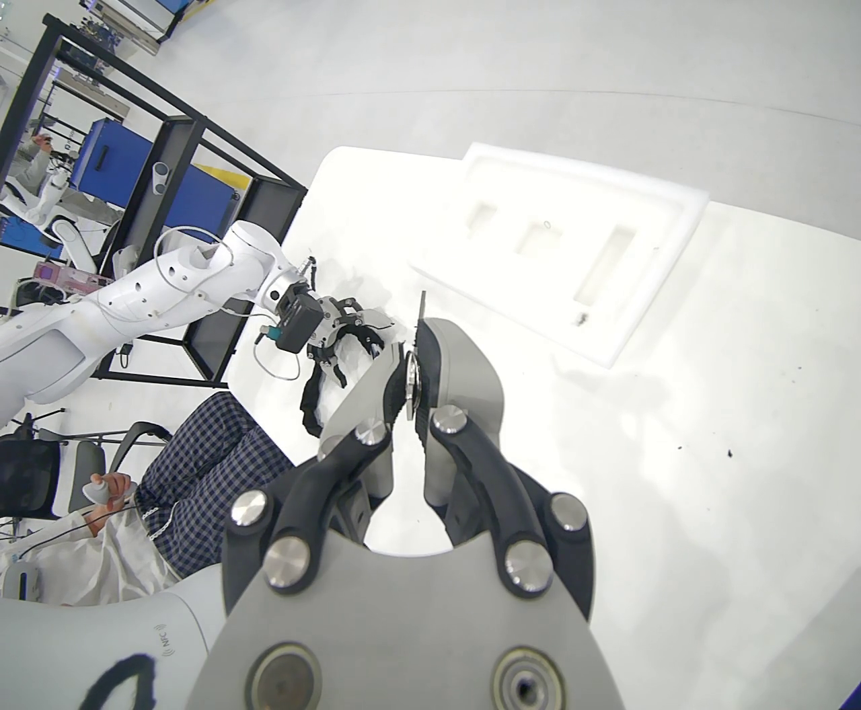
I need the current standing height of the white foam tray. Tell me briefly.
The white foam tray stands 1.5 in high.

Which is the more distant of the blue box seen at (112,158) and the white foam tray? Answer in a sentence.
Between the white foam tray and the blue box seen at (112,158), the one that lies farther from the camera is the blue box.

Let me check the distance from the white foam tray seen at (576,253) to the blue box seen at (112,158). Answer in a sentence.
Between the white foam tray seen at (576,253) and the blue box seen at (112,158), the distance is 83.5 in.

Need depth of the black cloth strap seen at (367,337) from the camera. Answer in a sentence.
Judging by eye, the black cloth strap seen at (367,337) is 20.5 in from the camera.

